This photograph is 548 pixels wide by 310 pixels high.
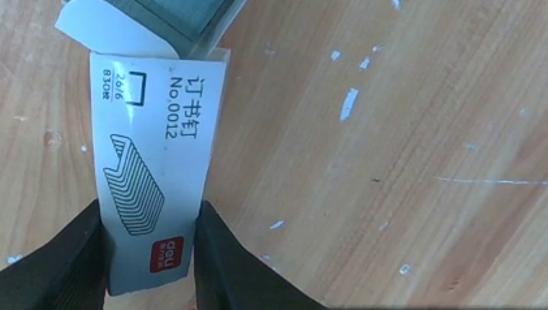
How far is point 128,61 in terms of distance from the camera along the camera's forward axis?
4.30 inches

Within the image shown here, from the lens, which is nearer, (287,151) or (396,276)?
(287,151)

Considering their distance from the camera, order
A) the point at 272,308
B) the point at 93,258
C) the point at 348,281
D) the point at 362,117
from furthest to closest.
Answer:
1. the point at 348,281
2. the point at 362,117
3. the point at 93,258
4. the point at 272,308

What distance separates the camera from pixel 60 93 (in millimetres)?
132

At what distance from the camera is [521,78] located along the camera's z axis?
0.15 meters

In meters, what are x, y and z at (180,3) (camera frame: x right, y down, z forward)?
(-0.019, -0.031, 0.112)

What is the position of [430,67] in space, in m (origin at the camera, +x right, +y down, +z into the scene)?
(0.037, -0.022, 0.146)

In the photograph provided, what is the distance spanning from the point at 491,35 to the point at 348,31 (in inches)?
1.37

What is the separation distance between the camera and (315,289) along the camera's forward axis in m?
0.17

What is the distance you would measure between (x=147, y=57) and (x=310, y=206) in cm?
6.7

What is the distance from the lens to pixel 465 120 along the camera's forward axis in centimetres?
15.3

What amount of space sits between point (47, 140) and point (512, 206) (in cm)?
12.6

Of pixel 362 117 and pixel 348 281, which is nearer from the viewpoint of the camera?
pixel 362 117

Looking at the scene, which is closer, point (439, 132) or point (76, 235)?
point (76, 235)

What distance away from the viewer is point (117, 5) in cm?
10.7

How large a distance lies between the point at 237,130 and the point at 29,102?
0.05m

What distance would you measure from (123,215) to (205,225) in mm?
18

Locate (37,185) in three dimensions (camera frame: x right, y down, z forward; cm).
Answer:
(-6.3, 0.8, 14.1)

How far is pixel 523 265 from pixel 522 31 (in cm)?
6.9

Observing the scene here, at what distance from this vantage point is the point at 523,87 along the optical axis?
0.498 ft

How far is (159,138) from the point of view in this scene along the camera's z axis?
0.378 ft

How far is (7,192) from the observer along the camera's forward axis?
140 millimetres

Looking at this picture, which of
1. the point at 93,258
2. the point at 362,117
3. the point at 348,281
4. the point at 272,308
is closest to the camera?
the point at 272,308
